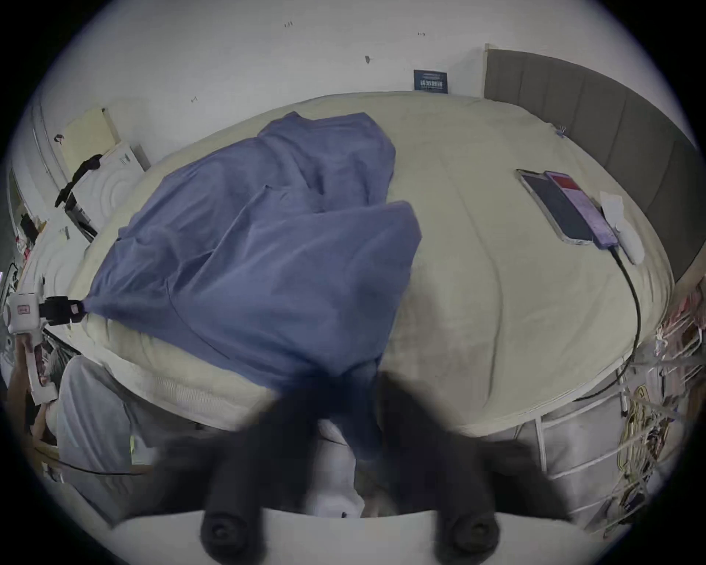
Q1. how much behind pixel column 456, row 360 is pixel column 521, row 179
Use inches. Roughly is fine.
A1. about 3 in

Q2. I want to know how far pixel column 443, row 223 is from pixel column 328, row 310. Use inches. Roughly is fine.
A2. about 5 in

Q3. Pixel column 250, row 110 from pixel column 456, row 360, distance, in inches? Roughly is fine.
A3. about 53 in

